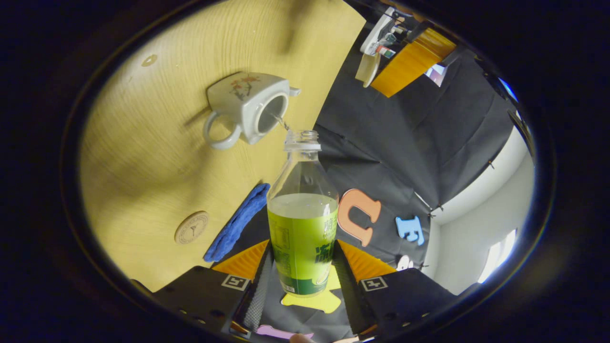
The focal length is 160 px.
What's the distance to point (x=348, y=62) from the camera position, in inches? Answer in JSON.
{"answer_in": 28.6}
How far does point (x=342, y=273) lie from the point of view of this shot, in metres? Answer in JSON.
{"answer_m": 0.092}
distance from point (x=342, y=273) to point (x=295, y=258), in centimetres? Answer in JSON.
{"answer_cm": 4.0}
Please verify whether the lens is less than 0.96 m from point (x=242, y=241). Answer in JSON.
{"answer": true}
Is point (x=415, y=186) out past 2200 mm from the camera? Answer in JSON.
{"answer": false}
